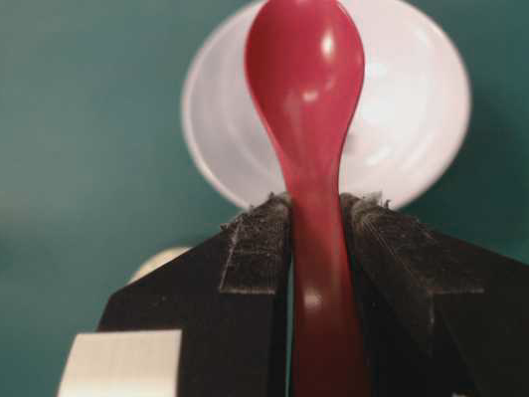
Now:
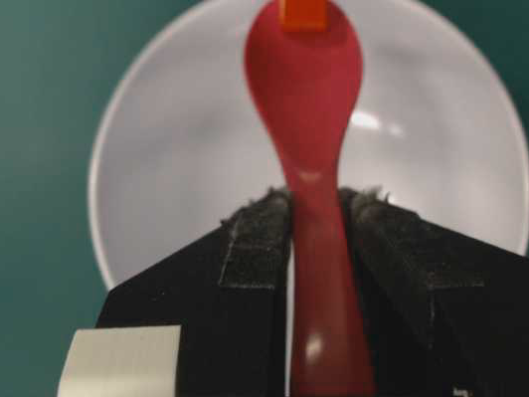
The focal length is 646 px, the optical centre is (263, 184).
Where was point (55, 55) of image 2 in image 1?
[146, 54]
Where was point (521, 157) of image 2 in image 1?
[458, 78]
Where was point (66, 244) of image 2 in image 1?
[145, 172]
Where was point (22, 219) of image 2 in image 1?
[115, 155]
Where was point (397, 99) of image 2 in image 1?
[381, 70]
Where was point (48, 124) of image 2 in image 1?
[138, 96]
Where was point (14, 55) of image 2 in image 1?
[118, 54]
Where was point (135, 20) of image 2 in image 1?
[203, 34]
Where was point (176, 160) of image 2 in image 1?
[230, 101]
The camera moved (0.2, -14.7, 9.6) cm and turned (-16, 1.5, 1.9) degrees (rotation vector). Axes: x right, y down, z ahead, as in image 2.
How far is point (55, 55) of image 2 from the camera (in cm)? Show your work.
Match in image 1: (146, 54)
Lens distortion: small
With the camera's turn undone = (146, 54) rotated by (16, -1.5, -1.9) degrees = (107, -147)
Shift in y = -147 − 55 = -202 px
Pixels from centre = -147 − 184 = -331 px
Depth = (focal length × move down − pixels from centre × move ahead) ÷ shift = (646 × (-14.7) − (-331) × 9.6) ÷ (-202) = (-9496.2 − (-3177.6)) ÷ (-202) = -6318.6 ÷ (-202) = 31.3 cm
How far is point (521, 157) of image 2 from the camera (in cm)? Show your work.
Match in image 1: (458, 78)
Lens distortion: small
With the camera's turn undone = (458, 78) rotated by (16, -1.5, -1.9) degrees = (450, -127)
Shift in y = -127 − 157 = -284 px
Pixels from centre = -127 − 184 = -311 px
Depth = (focal length × move down − pixels from centre × move ahead) ÷ shift = (646 × (-14.7) − (-311) × 9.6) ÷ (-284) = (-9496.2 − (-2985.6)) ÷ (-284) = -6510.6 ÷ (-284) = 22.9 cm
